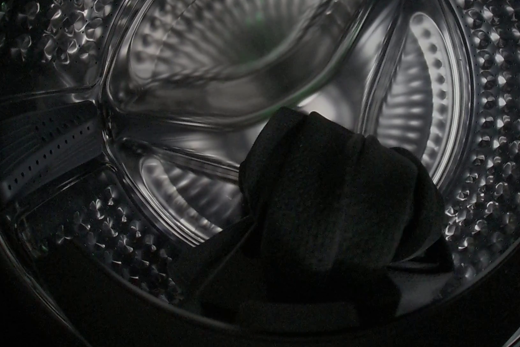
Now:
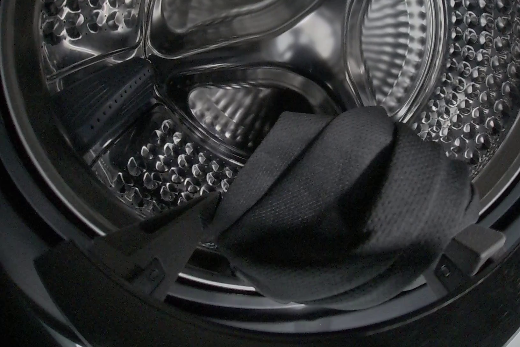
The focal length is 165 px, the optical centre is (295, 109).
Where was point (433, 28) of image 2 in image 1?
[457, 111]
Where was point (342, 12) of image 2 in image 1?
[357, 94]
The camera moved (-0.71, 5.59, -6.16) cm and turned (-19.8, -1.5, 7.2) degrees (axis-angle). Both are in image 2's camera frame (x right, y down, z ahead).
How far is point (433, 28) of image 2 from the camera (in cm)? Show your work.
Match in image 1: (457, 111)
Lens distortion: too large to triangulate
Depth ~ 23.6 cm
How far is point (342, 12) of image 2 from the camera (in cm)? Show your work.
Match in image 1: (357, 94)
Lens distortion: too large to triangulate
Depth ~ 17.9 cm
